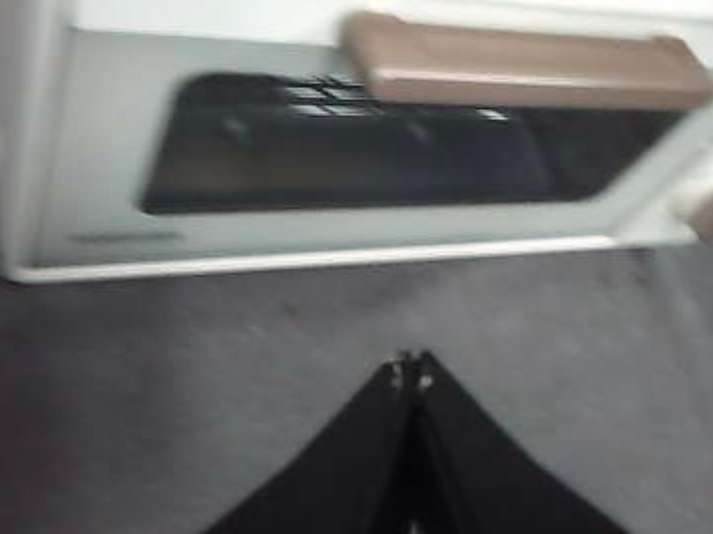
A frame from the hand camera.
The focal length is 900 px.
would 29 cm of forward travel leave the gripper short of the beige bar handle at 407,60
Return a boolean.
False

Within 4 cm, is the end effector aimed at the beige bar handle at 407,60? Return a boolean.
True

